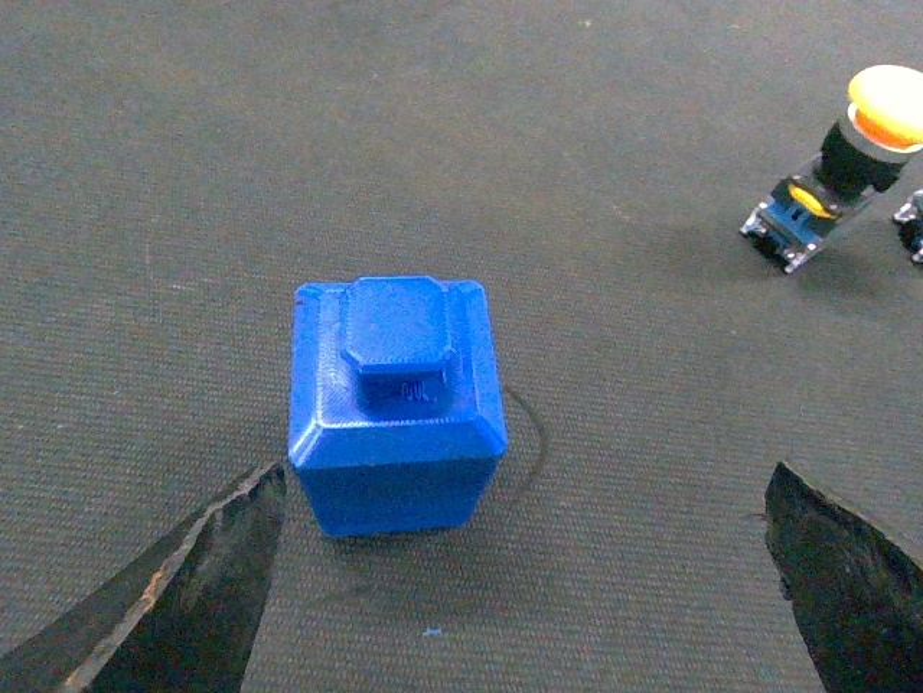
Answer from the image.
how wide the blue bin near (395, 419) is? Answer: 4.6 centimetres.
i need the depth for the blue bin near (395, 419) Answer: 12.1 centimetres.
